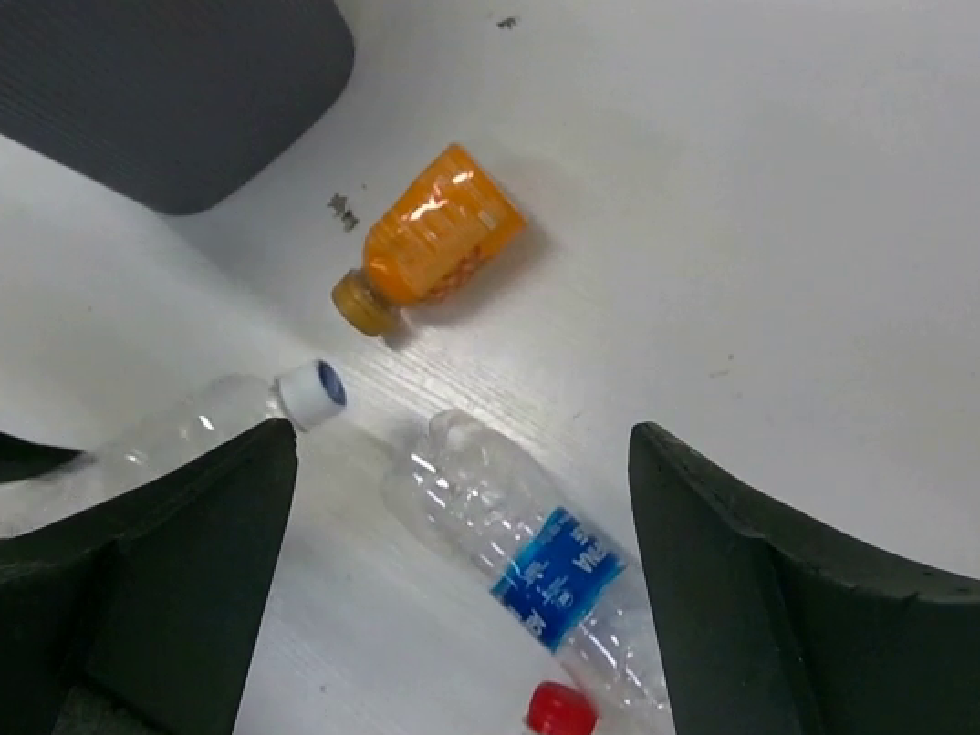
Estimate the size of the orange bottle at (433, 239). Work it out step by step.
True span ≈ 11.5 cm
Edges: (350, 323), (491, 182)
Span in pixels = √((491 - 350)² + (323 - 182)²) = 199 px
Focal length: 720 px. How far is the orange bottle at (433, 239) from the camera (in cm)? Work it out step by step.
Depth = focal length · true span / span in pixels = 720 · 11.5 / 199 = 41.6 cm
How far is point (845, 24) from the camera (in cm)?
41.6
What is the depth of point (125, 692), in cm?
8.1
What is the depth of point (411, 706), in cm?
38.4
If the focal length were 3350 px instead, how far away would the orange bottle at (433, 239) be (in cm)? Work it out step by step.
Depth = focal length · true span / span in pixels = 3350 · 11.5 / 199 = 193.6 cm
